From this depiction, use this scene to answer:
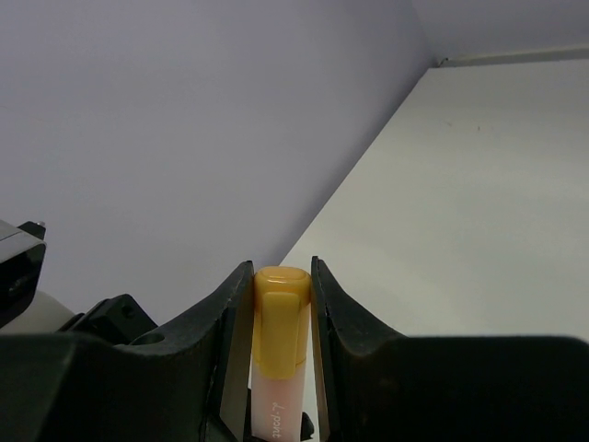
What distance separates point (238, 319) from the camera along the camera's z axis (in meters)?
0.10

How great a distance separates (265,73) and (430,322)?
41.8 cm

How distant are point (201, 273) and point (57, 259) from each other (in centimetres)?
20.2

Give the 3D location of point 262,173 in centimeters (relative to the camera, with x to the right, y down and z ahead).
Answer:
(-5.5, -8.2, 59.8)

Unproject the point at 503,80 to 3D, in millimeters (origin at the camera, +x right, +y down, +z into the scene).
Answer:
(322, -222, 558)

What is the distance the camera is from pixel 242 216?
0.60m

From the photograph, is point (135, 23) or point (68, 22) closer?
point (68, 22)

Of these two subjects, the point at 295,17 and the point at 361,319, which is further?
the point at 295,17

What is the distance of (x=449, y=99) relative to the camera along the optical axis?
1.995 feet

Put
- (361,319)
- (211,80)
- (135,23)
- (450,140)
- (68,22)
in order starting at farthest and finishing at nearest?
1. (450,140)
2. (211,80)
3. (135,23)
4. (68,22)
5. (361,319)

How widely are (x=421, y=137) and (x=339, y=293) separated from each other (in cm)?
55.0

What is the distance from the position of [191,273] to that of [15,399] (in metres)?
0.58

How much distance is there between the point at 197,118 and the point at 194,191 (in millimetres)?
106

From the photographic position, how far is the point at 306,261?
0.59 metres

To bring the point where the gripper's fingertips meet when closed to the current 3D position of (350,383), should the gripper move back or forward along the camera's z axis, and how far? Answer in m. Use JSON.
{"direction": "back", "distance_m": 0.099}

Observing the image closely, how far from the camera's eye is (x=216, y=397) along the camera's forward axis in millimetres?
74

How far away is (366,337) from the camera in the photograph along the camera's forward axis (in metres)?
0.07

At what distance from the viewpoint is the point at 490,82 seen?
57.4 centimetres

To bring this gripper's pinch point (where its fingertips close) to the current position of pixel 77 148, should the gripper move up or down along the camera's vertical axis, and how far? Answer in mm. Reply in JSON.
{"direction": "up", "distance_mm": 113}

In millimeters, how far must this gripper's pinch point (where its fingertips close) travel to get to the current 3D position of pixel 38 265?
108

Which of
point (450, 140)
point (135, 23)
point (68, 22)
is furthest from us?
point (450, 140)

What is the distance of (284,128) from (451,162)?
262 mm

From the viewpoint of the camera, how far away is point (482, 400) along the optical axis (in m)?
0.03

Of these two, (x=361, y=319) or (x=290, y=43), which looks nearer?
(x=361, y=319)

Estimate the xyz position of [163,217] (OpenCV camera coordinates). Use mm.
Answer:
(-196, -9, 535)

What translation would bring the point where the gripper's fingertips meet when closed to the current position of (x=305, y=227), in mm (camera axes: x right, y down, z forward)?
(21, -11, 525)

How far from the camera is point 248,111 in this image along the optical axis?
21.82 inches
